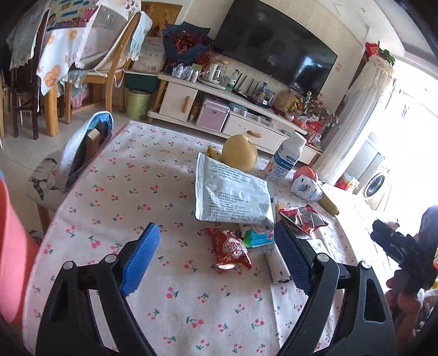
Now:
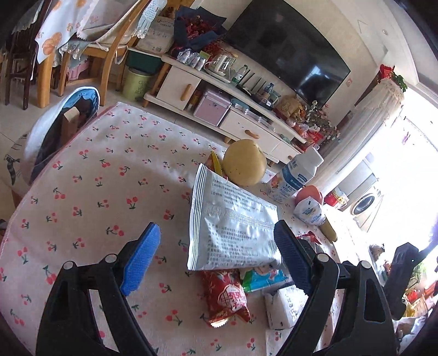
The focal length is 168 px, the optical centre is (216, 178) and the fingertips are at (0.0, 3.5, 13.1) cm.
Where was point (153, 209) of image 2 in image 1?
[170, 192]
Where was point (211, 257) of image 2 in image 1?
[212, 210]
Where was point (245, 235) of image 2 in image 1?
[238, 198]
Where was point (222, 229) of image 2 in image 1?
[219, 193]
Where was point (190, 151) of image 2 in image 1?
[194, 151]
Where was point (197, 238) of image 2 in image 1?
[201, 200]
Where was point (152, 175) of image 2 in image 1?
[167, 170]
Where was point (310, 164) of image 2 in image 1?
[294, 146]
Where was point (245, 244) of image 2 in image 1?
[238, 204]
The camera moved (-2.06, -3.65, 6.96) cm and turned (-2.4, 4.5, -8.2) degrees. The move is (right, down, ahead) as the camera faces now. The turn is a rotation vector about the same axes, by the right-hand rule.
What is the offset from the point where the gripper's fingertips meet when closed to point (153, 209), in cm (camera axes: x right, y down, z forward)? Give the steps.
Match in image 1: (170, 192)
Lens distortion: too large to triangulate
Depth ≈ 18.1 cm
Right of the camera ≈ -7.2 cm
Down from the camera ≈ 3.5 cm
Offset = (right, down, depth) − fingertips = (-7.2, 3.5, 18.1) − (0.0, 3.5, 13.1) = (-7.2, 0.0, 5.0) cm
Between the fingers? no
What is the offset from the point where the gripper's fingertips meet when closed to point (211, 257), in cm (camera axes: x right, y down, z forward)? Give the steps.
Match in image 1: (212, 210)
Lens distortion: too large to triangulate
Depth ≈ 12.7 cm
Right of the camera ≈ -0.4 cm
Down from the camera ≈ 6.4 cm
Offset = (right, down, depth) − fingertips = (-0.4, 6.4, 12.7) − (0.0, 3.5, 13.1) = (-0.4, 2.9, -0.4) cm
Between the fingers? no
